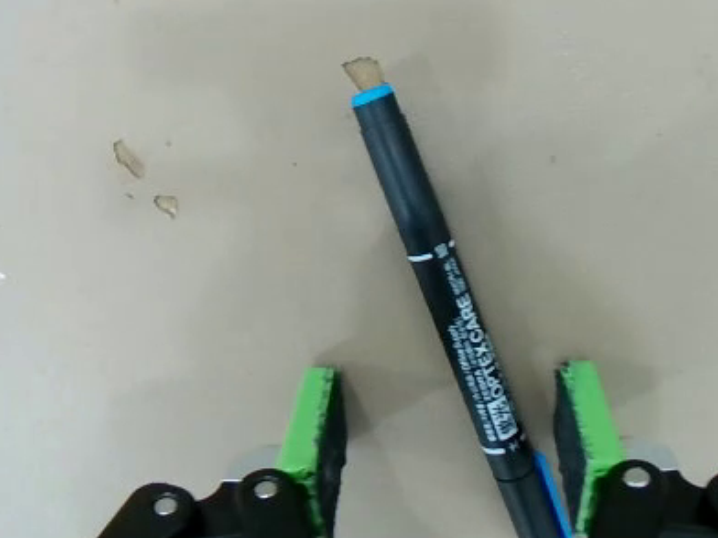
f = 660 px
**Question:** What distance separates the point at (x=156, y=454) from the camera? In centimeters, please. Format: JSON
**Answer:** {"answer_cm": 17.4}

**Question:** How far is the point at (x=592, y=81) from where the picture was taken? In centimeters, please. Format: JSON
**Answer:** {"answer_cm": 12.9}

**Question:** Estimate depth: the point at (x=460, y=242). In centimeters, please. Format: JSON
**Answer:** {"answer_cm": 14.4}

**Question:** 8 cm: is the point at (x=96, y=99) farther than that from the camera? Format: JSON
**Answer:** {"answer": true}

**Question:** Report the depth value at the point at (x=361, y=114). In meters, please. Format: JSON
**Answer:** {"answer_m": 0.129}

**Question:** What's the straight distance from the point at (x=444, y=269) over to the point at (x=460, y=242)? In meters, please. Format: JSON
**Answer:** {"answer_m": 0.011}

